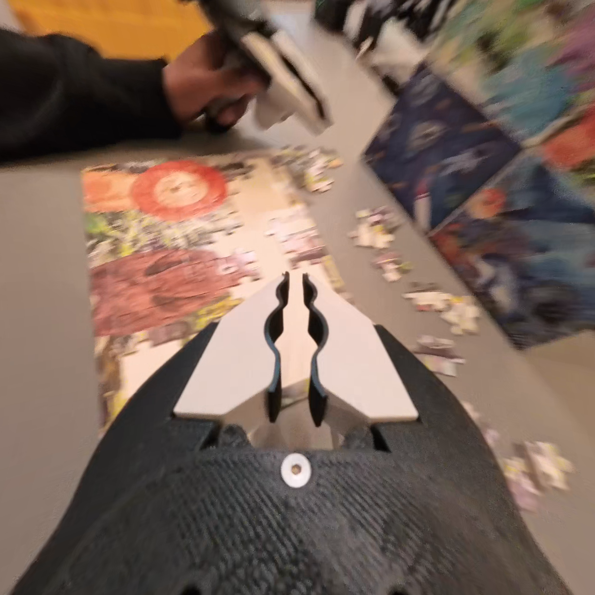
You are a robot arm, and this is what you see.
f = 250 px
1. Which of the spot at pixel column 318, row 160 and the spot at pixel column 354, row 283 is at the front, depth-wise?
spot at pixel column 354, row 283
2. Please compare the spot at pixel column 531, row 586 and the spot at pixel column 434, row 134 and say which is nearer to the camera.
spot at pixel column 531, row 586
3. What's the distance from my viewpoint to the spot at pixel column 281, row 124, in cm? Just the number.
35.5
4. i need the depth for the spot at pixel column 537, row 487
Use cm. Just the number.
19.7
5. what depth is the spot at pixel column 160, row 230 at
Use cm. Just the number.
25.0
